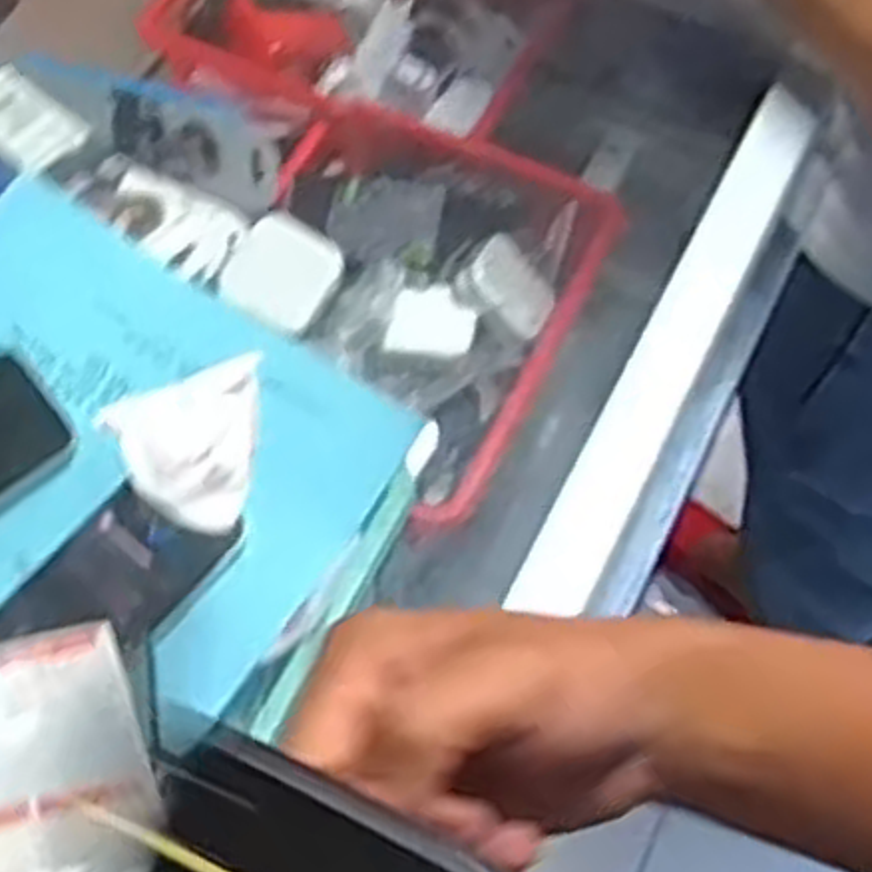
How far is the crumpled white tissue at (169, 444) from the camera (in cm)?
49.9
